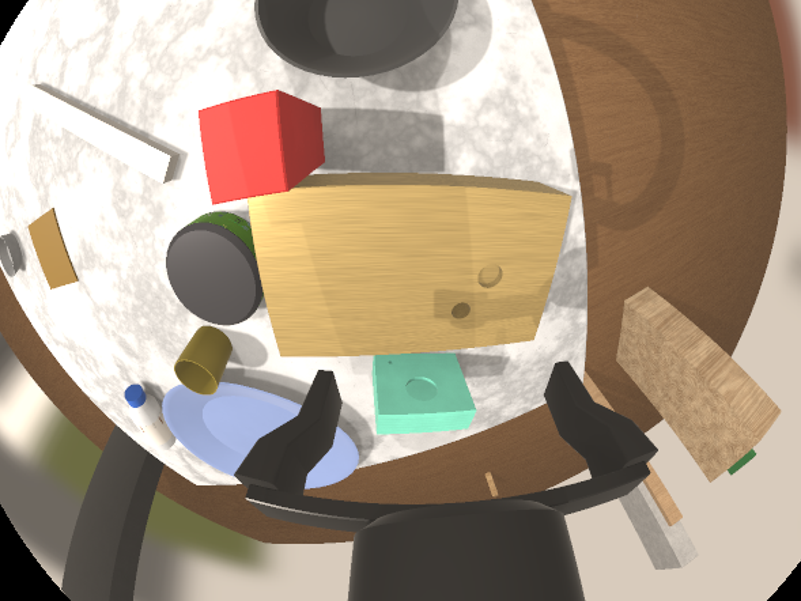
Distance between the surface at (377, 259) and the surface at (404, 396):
123 mm
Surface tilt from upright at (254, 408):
90°
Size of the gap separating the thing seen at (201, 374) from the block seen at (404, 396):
141 mm
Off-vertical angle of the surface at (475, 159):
90°
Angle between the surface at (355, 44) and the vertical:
90°
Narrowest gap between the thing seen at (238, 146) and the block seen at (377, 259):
6 mm
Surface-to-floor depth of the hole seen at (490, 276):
6 mm
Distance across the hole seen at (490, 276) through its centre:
18 mm
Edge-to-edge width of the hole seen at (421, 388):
28 mm
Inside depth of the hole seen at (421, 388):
4 mm
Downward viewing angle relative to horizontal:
57°
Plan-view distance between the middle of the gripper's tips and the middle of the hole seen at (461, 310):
39 mm
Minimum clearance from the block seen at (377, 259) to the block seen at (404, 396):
41 mm
